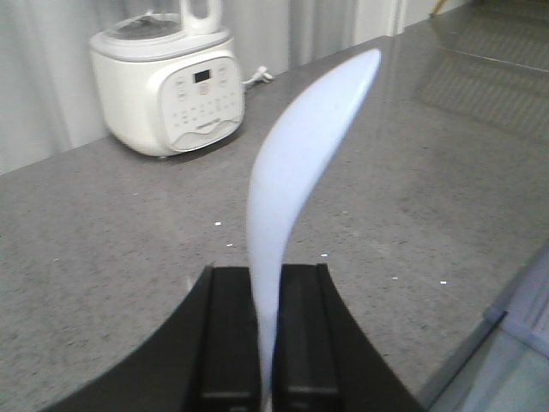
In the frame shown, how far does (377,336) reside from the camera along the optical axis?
1.337ft

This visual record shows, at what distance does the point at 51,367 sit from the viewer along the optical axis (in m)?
0.39

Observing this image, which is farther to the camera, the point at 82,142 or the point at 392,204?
the point at 82,142

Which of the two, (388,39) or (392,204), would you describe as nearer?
(392,204)

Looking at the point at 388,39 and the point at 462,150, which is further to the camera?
the point at 388,39

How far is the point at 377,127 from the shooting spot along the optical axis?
752 mm

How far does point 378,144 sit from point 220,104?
268mm

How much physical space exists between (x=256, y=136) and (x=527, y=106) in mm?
517

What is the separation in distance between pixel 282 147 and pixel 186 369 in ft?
0.16

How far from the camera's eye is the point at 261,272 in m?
0.09

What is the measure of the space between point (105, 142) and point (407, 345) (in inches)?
22.51

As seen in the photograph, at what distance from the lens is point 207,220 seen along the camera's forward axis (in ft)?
1.83

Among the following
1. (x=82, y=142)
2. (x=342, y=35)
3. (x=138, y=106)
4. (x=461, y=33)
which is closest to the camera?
(x=138, y=106)

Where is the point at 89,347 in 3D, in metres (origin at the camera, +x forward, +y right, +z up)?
(0.411, -0.168, -0.151)

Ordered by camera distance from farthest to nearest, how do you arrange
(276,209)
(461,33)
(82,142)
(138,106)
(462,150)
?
(461,33) > (82,142) > (462,150) > (138,106) > (276,209)

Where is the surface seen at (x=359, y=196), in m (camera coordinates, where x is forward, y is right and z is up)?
(0.587, 0.131, -0.011)

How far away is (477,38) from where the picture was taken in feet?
3.73

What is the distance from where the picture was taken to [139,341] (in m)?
0.41

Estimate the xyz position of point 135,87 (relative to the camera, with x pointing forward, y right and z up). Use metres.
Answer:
(0.597, -0.182, 0.141)

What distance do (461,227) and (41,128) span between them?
641 millimetres

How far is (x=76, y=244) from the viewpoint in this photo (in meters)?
0.53

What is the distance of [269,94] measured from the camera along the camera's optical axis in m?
0.88

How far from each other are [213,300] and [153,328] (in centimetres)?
35.0
